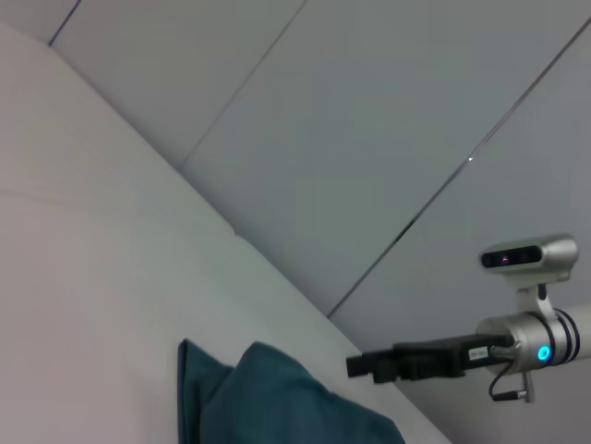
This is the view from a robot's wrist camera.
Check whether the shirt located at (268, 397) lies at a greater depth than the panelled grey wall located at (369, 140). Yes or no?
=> No.
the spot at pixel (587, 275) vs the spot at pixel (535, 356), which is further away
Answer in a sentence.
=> Seen from the camera, of the spot at pixel (587, 275) and the spot at pixel (535, 356) the further one is the spot at pixel (587, 275).
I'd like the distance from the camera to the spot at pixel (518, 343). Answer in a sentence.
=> By my estimate, the spot at pixel (518, 343) is 51.6 centimeters from the camera.
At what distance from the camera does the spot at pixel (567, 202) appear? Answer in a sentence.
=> In this image, the depth of the spot at pixel (567, 202) is roughly 80.0 centimeters.
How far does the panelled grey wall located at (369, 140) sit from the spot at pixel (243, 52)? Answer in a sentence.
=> The 3D distance between the spot at pixel (243, 52) and the panelled grey wall located at (369, 140) comes to 28.5 centimeters.
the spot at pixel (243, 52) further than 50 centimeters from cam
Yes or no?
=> Yes.
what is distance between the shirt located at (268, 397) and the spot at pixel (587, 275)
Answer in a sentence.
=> Measured in 3D, the distance from the shirt located at (268, 397) to the spot at pixel (587, 275) is 57.9 centimeters.
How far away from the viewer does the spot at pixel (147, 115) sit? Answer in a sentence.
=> The distance from the camera to the spot at pixel (147, 115) is 105.4 centimeters.
